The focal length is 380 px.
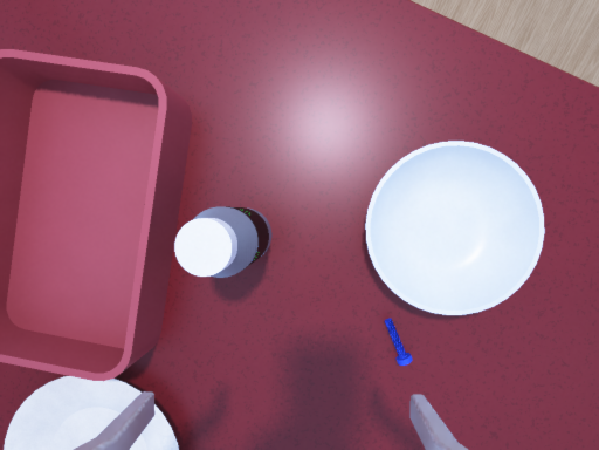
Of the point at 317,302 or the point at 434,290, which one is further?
the point at 317,302

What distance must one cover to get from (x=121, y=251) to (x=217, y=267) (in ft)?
0.472

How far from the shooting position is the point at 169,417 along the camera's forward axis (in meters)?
0.303

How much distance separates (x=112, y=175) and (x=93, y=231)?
0.156ft

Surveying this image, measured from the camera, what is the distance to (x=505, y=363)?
0.927 ft

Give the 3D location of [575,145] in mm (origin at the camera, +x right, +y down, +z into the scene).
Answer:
(201, -57, 273)

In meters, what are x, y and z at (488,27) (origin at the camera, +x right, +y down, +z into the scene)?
(0.463, -0.483, 0.920)

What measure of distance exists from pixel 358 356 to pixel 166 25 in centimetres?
29.6

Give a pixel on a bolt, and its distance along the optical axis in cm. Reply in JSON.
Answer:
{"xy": [398, 345], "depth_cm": 28.0}

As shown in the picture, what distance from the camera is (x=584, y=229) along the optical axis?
0.275m

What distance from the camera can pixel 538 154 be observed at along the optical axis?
27.5 cm

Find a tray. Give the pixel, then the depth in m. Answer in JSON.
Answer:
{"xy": [85, 211], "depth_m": 0.298}

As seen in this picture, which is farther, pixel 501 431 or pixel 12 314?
pixel 12 314

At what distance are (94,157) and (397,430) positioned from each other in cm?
31.8

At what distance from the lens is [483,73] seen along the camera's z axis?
0.905 ft

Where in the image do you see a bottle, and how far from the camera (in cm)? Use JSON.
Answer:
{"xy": [222, 241], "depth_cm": 19.2}

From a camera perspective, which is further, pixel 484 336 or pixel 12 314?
pixel 12 314

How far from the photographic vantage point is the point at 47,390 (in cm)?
29.4

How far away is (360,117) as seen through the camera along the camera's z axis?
283 mm

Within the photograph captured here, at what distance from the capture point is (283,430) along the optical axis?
297 mm

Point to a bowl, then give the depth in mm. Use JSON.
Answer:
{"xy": [455, 227], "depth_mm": 278}
